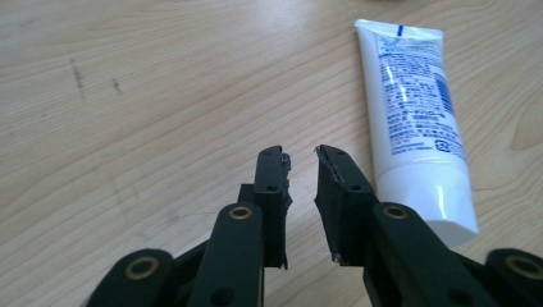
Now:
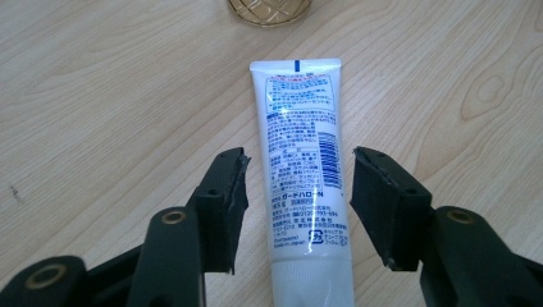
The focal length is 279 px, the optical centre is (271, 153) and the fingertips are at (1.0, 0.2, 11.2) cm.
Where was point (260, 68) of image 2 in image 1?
[365, 25]
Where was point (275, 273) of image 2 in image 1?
[395, 178]
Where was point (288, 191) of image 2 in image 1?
[409, 108]
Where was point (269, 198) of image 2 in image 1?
[384, 117]
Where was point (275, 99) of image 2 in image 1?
[387, 44]
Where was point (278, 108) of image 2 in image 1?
[391, 50]
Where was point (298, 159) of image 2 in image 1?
[416, 86]
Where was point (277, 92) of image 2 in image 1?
[387, 41]
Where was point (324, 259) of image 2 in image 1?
[454, 167]
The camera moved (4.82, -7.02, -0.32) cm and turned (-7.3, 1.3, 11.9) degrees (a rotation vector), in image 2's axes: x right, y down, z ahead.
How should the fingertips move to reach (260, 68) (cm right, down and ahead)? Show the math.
Same point in image 1: (365, 25)
Lens distortion: small
Without the rotation = (365, 25) rotated by (7.3, -1.3, -11.9) degrees = (331, -37)
Parallax in y = -37 - 68 = -105 px
Pixels from centre = -37 - 153 = -190 px
Depth = (focal length * move down - pixels from centre * move ahead) / parallax = (279 * (-7.02) - (-190) * (-0.32)) / (-105) = (-1958.58 - 60.8) / (-105) = -2019.38 / (-105) = 19.2 cm
Right of the camera = (x - centre x) * depth / focal length = (260 - 271) * 19.2 / 279 = -0.8 cm
Down from the camera = (y - centre y) * depth / focal length = (68 - 153) * 19.2 / 279 = -5.8 cm
Offset = (right, down, depth) - fingertips = (-0.8, -5.8, 19.2) - (1.0, 0.2, 11.2) = (-1.8, -6.0, 8.0) cm
Between the fingers? no
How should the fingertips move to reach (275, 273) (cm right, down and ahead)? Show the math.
Same point in image 1: (395, 178)
Lens distortion: small
Without the rotation = (395, 178) rotated by (7.3, -1.3, -11.9) degrees = (387, 117)
Parallax in y = 117 - 273 = -156 px
Pixels from centre = 117 - 153 = -36 px
Depth = (focal length * move down - pixels from centre * move ahead) / parallax = (279 * (-7.02) - (-36) * (-0.32)) / (-156) = (-1958.58 - 11.52) / (-156) = -1970.1 / (-156) = 12.6 cm
Right of the camera = (x - centre x) * depth / focal length = (275 - 271) * 12.6 / 279 = 0.2 cm
Down from the camera = (y - centre y) * depth / focal length = (273 - 153) * 12.6 / 279 = 5.4 cm
Offset = (right, down, depth) - fingertips = (0.2, 5.4, 12.6) - (1.0, 0.2, 11.2) = (-0.8, 5.2, 1.4) cm
Between the fingers? no
